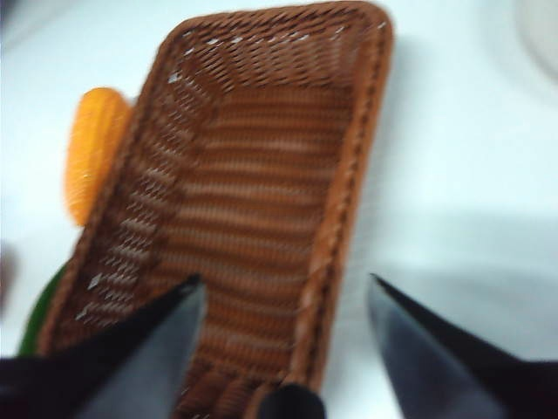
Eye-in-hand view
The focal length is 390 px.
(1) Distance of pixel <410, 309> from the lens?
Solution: 10.4 cm
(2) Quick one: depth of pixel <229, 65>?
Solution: 33.9 cm
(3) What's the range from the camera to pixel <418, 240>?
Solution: 27.1 cm
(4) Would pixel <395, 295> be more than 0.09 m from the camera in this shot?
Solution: Yep
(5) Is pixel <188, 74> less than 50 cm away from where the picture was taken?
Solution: Yep
